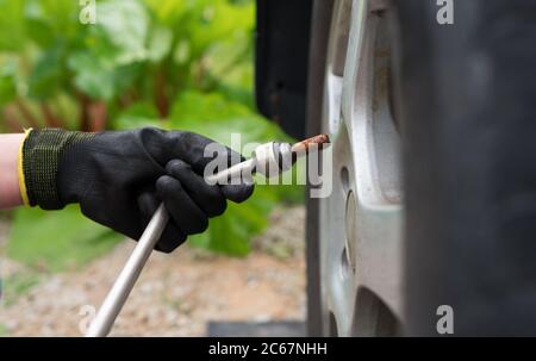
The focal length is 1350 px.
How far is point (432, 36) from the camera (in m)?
0.904
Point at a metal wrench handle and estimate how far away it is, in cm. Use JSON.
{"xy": [129, 275], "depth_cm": 114.8}
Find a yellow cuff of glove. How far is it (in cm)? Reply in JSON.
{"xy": [22, 170], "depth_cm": 132.3}
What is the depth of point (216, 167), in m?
1.251
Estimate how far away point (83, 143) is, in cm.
132.3
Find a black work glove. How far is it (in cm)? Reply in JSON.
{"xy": [129, 178], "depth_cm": 128.7}
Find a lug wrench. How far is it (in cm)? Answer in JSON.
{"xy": [155, 228], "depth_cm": 120.4}
